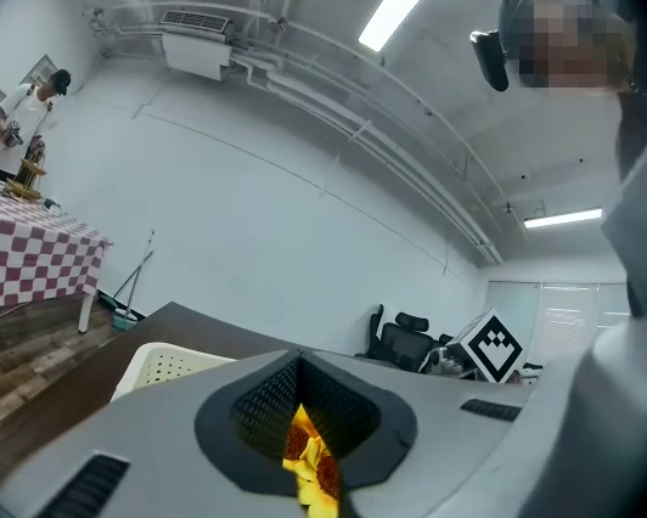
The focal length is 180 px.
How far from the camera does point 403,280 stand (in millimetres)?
2393

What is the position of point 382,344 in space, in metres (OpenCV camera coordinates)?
(0.606, 0.863, 1.736)

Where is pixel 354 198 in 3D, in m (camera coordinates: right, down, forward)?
(0.384, -0.730, 2.161)

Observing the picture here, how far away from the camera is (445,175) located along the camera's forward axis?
2619 mm

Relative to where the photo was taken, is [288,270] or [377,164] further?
[377,164]

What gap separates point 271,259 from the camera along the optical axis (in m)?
1.760

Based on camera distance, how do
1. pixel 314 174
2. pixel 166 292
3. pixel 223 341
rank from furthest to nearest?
pixel 314 174, pixel 166 292, pixel 223 341

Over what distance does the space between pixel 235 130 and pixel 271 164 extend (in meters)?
0.600

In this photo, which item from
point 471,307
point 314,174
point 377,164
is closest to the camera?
point 314,174

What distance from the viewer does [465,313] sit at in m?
2.987

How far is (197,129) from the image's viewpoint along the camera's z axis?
4.811 ft

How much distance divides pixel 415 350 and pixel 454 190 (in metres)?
2.700

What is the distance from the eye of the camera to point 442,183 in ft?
8.537

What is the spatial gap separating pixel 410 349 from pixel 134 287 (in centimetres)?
250.7

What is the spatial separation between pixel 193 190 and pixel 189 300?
1.091 metres

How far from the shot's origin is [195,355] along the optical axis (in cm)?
16.4

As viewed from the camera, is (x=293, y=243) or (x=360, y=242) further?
(x=360, y=242)

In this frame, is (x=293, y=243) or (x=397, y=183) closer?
(x=293, y=243)

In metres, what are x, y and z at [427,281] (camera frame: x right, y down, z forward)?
(1.562, 0.338, 2.586)

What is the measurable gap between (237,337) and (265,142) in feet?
6.592

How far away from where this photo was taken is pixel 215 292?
154.2 centimetres

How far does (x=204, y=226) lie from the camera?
4.974 feet

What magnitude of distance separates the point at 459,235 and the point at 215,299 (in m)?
3.971
